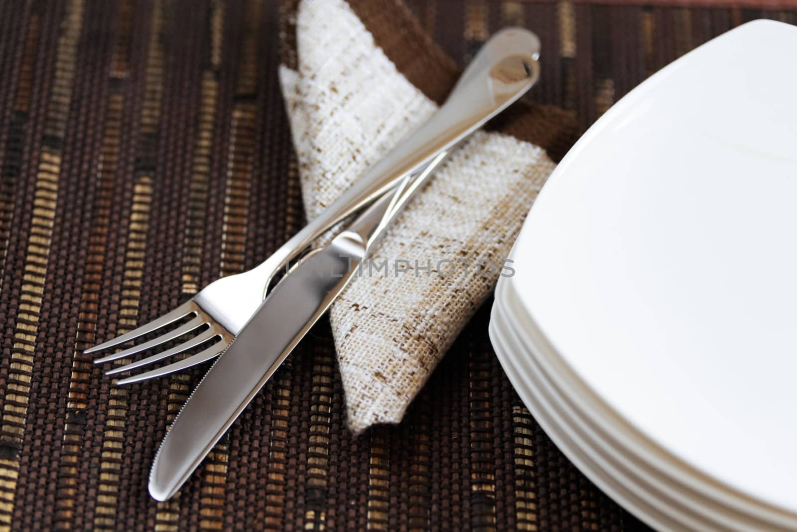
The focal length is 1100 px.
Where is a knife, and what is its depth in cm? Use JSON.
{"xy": [321, 280], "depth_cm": 36.0}
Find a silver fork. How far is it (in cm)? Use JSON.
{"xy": [402, 162], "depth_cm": 38.1}
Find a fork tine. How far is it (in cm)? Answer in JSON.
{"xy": [179, 364], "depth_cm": 34.7}
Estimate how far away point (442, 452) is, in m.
0.349
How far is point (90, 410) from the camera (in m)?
0.351
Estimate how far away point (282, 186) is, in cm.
40.6
